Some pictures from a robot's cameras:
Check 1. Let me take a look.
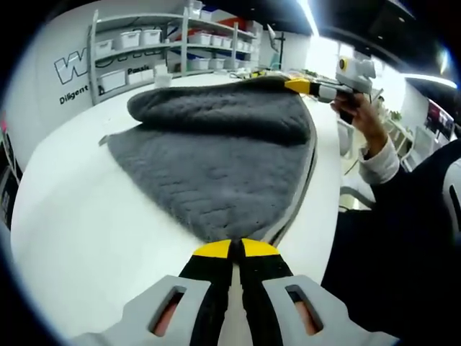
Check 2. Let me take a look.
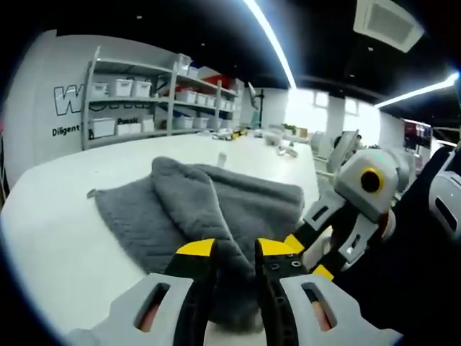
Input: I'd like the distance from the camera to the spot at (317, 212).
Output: Approximately 0.145 meters.
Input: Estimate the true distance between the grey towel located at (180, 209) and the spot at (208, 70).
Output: Roughly 4.956 meters.
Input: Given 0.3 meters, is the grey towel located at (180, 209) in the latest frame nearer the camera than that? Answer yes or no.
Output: Yes.
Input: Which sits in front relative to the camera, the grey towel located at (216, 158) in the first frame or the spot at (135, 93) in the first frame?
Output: The grey towel located at (216, 158) in the first frame, it seems.
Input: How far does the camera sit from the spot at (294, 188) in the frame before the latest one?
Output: The depth is 0.163 meters.
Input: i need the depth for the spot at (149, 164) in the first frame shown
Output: Depth: 0.179 meters.
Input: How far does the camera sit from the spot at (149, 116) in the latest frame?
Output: Depth: 2.468 meters.
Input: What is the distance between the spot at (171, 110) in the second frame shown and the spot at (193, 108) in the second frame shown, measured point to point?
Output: It comes to 1.499 meters.
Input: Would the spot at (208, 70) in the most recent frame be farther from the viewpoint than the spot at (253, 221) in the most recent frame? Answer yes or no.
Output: Yes.
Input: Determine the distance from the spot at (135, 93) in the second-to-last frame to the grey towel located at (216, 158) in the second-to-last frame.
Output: Estimated: 0.821 meters.
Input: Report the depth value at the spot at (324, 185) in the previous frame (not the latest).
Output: The spot at (324, 185) in the previous frame (not the latest) sits about 0.187 meters away.
